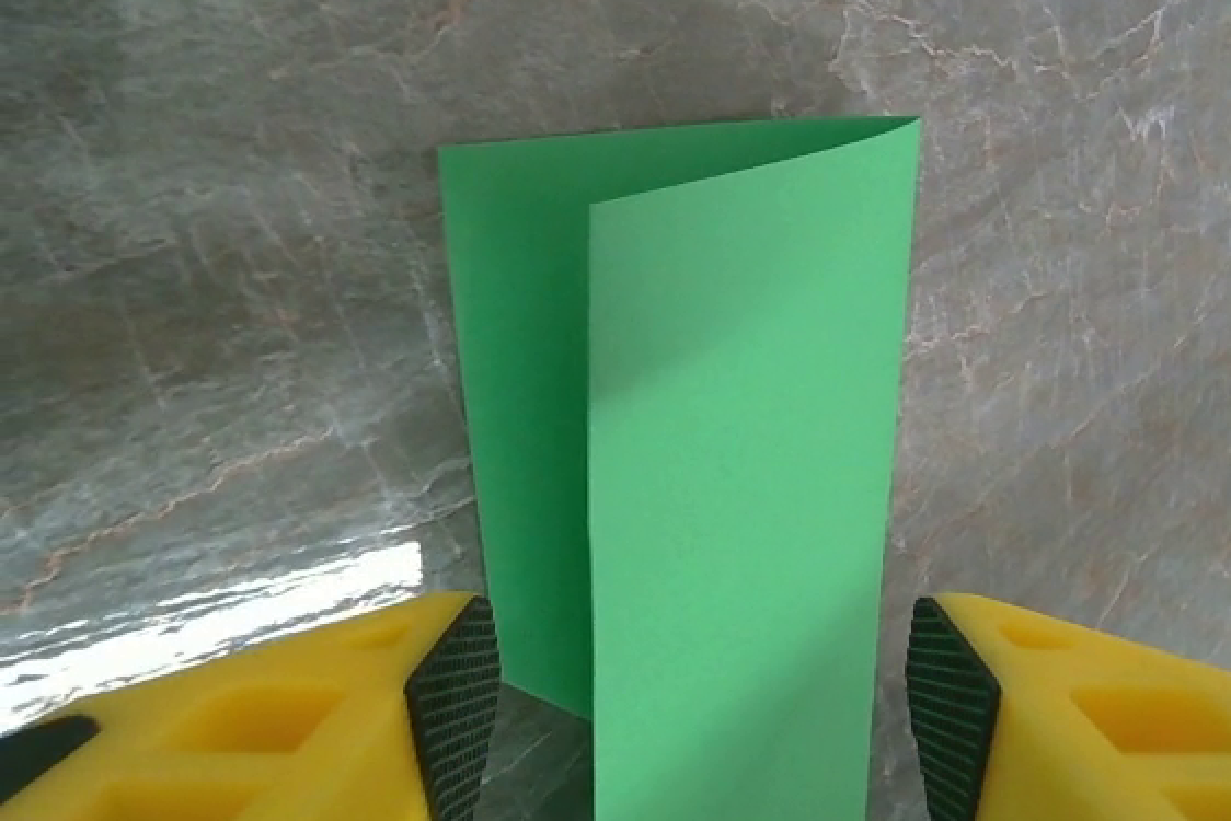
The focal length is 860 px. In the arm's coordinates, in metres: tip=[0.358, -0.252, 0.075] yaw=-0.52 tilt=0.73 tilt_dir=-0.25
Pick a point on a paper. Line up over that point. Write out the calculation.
Paper: pixel (745, 484)
Spot straight below the gripper: (453, 451)
Gap right in the picture ≈ 0.036 m
Gap up in the picture ≈ -0.007 m
Picture right, in the arm's axes = (cos(yaw), sin(yaw)) = (cos(-0.52), sin(-0.52)) = (0.868, -0.497)
Picture up, in the arm's axes = (-sin(yaw), cos(yaw)) = (0.497, 0.868)
Move = gap right × picture right + gap up × picture up = 0.036 × (0.868, -0.497) + (-0.007) × (0.497, 0.868) = (0.028, -0.024) m
Target = tip + move = (0.358, -0.252) + (0.028, -0.024) = (0.386, -0.276) m
Length of the move = √(0.028² + (-0.024)²) = 0.037 m
Already lined up (within 0.02 m)? 0.037 ≥ 0.02, so no
